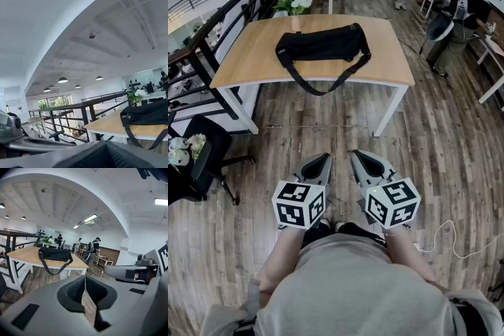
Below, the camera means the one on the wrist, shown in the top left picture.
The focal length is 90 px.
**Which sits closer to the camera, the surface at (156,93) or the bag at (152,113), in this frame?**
the bag at (152,113)

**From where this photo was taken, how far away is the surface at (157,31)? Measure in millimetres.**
about 3250 millimetres

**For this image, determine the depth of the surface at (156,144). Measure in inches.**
about 14.7 inches

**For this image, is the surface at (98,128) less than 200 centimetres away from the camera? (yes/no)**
yes

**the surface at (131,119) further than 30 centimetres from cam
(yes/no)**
yes

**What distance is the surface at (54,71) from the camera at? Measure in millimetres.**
about 5543 millimetres

